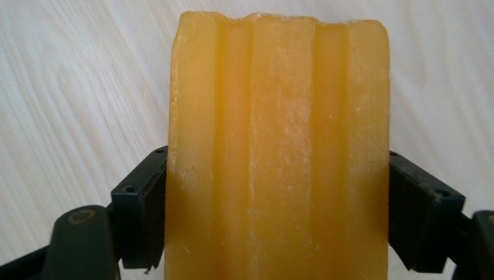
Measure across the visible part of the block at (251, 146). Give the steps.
Real size ≈ 6.6 cm
Endpoints: (168, 145), (388, 149)
Apparent size = sqrt((388 - 168)^2 + (149 - 145)^2) = 220 px
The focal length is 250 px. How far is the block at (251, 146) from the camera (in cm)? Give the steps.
Depth = focal length * real size / apparent size = 250 * 6.6 / 220 = 7.5 cm
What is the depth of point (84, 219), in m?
0.06
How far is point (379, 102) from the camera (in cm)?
7.5
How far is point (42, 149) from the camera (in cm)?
12.9
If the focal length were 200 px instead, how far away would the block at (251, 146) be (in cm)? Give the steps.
Depth = focal length * real size / apparent size = 200 * 6.6 / 220 = 6.0 cm
